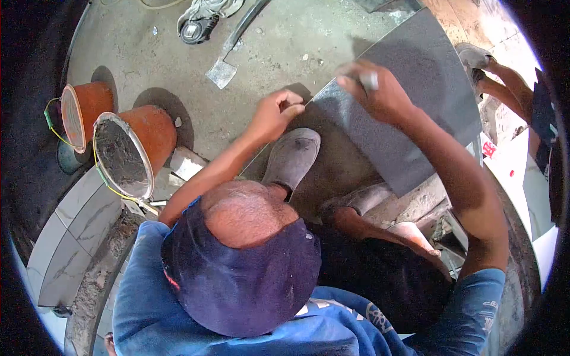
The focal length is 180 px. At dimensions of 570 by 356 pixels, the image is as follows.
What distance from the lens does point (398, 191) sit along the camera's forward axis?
18.51 inches

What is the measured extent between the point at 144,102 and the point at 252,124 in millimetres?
454

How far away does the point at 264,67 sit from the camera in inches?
14.35

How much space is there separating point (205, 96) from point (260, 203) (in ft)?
1.347

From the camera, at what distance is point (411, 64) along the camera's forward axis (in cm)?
26.0

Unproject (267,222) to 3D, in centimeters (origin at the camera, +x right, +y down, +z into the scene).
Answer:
(-1.3, 3.1, 13.5)

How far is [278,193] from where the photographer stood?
1.588ft

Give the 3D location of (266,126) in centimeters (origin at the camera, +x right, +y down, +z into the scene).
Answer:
(-3.1, -9.5, 30.5)

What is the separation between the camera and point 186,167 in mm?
519

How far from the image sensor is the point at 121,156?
0.434 meters

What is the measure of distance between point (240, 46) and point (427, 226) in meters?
0.965

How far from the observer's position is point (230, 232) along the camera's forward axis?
11.5cm

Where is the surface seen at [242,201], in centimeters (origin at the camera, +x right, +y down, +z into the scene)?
(-3.4, 1.6, 14.5)

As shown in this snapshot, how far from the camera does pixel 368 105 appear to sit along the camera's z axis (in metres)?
0.230

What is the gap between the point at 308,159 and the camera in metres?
0.450
